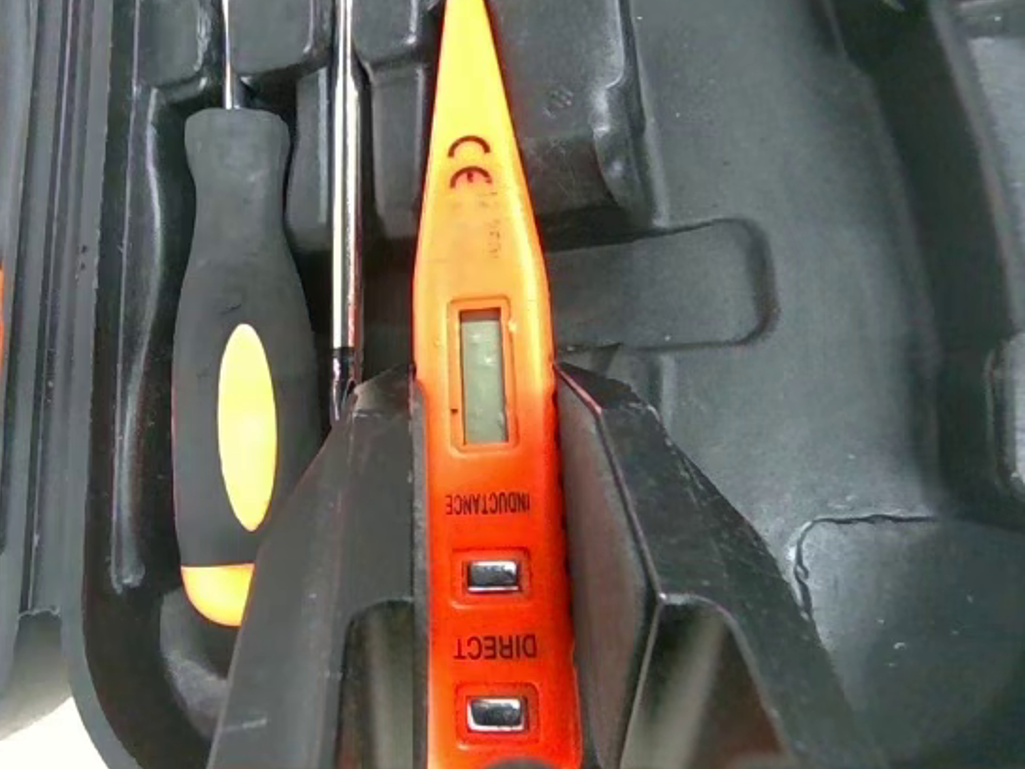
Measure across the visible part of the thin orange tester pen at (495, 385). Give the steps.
Actual size ≈ 1.7 cm
Edges: (418, 388), (557, 384)
Apparent size = √((557 − 418)² + (388 − 384)²) = 139 px
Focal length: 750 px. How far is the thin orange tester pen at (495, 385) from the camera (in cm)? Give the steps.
Depth = focal length × actual size / apparent size = 750 × 1.7 / 139 = 9.2 cm
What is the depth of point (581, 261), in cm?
11.5
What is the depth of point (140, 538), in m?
0.115
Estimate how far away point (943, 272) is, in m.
0.096
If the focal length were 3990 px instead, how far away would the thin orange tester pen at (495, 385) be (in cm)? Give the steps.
Depth = focal length × actual size / apparent size = 3990 × 1.7 / 139 = 48.8 cm
